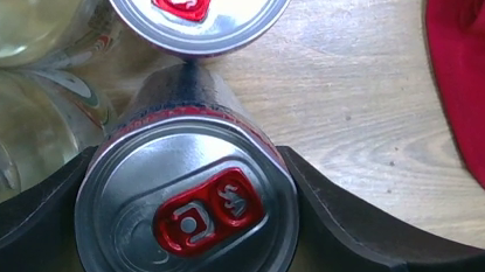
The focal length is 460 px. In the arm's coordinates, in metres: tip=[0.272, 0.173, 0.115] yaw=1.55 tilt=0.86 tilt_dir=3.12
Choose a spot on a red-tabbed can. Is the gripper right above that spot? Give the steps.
Red-tabbed can: pixel (187, 218)
Spot straight below the gripper: (188, 158)
Gap right in the picture ~ 0.002 m
Gap up in the picture ~ -0.007 m
Picture right, in the arm's axes = (cos(yaw), sin(yaw)) = (cos(1.55), sin(1.55)) = (0.021, 1.000)
Picture up, in the arm's axes = (-sin(yaw), cos(yaw)) = (-1.000, 0.021)
Move = gap right * picture right + gap up * picture up = 0.002 * (0.021, 1.000) + (-0.007) * (-1.000, 0.021) = (0.007, 0.002) m
Target = tip + move = (0.272, 0.173) + (0.007, 0.002) = (0.279, 0.175) m
Distance to move = sqrt(0.007**2 + 0.002**2) = 0.007 m
Lined up (within 0.02 m)? 0.007 < 0.02, so yes
